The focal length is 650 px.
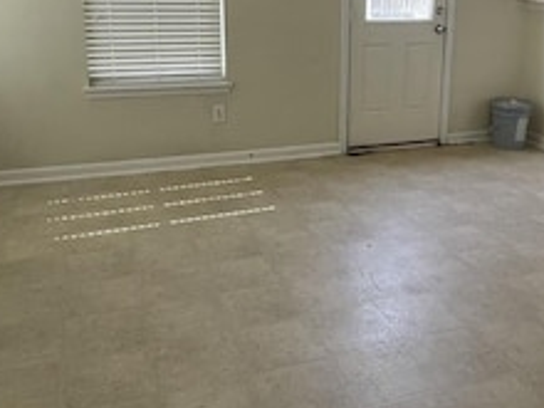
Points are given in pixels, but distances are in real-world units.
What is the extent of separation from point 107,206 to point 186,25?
130 cm

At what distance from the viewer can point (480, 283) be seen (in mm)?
3011

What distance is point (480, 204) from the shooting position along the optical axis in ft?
12.9

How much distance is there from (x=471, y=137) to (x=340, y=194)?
1.71 metres

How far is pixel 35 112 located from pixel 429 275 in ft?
8.81

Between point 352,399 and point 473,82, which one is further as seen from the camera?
point 473,82

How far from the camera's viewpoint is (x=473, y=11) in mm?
4865

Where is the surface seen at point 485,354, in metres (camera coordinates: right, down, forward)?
(0.83, 0.57, 2.48)

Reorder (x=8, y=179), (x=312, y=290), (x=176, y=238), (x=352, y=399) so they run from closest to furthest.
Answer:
(x=352, y=399)
(x=312, y=290)
(x=176, y=238)
(x=8, y=179)

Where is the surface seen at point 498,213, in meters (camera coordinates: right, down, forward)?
(1.36, 0.05, 3.78)

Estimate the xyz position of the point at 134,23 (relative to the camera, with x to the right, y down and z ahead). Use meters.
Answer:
(-0.87, -1.19, 4.28)

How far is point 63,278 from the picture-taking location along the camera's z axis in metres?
3.21

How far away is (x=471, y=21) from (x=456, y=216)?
1958 mm

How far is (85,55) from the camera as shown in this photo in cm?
425

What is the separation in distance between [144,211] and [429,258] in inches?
66.0

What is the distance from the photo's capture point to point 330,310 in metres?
2.84

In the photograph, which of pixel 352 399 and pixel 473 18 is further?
pixel 473 18

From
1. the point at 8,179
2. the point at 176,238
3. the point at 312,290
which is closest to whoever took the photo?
the point at 312,290

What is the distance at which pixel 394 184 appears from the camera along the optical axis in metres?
4.32

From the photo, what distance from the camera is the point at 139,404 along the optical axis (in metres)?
2.34

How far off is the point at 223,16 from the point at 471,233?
7.16ft

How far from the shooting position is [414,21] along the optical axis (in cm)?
478
